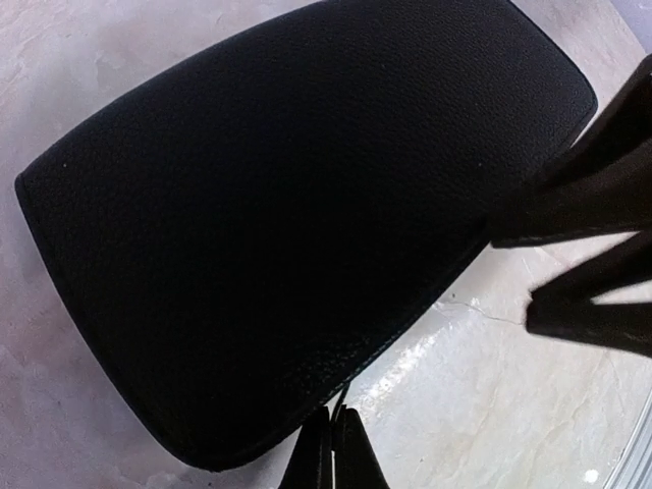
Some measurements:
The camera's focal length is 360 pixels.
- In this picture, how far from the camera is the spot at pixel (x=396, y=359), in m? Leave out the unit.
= 0.123
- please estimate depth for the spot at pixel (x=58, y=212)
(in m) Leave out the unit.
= 0.082
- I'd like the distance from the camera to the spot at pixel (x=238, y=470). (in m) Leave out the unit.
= 0.101
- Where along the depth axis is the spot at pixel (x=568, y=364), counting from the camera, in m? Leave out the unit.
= 0.150
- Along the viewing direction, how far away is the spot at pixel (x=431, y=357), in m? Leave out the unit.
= 0.127
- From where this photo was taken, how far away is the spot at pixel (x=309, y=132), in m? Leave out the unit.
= 0.106
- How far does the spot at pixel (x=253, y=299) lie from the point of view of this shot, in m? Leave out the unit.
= 0.089
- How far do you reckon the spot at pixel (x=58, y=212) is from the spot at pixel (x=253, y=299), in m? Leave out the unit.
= 0.062
